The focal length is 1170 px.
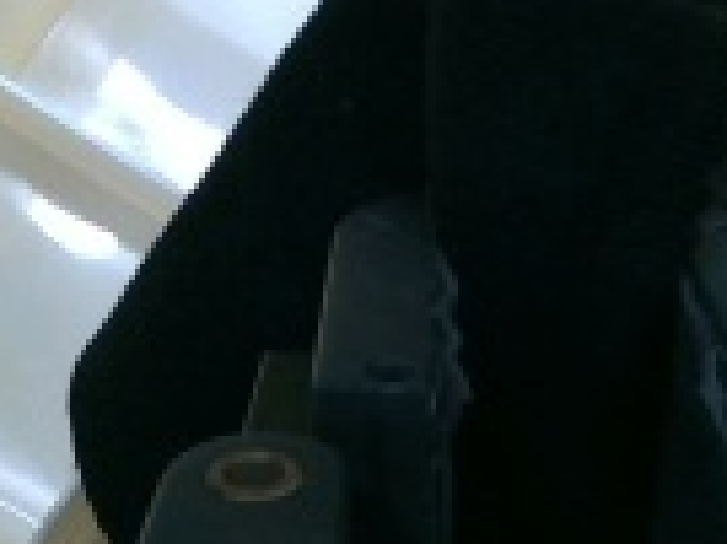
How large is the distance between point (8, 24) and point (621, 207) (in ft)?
0.464

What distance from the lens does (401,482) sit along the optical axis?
7.7cm

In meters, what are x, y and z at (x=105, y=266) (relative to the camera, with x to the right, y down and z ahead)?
(-0.046, -0.001, 0.212)

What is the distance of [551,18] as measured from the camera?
8.5 cm

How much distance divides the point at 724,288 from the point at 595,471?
0.018m

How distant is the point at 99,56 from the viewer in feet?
0.713

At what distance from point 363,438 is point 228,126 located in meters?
0.147

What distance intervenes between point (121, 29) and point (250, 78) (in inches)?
1.01

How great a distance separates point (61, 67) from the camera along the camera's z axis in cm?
21.7

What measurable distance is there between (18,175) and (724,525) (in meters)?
0.164

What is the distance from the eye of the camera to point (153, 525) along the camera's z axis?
6.8 cm

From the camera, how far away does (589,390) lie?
9.2 cm

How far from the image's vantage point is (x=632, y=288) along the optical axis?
90mm

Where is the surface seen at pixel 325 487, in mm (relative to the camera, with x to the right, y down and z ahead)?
(-2, 13, 71)

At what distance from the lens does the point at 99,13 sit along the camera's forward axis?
0.218m

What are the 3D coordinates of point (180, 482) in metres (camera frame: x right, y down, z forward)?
(-0.011, 0.012, 0.071)

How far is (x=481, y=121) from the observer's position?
88 mm
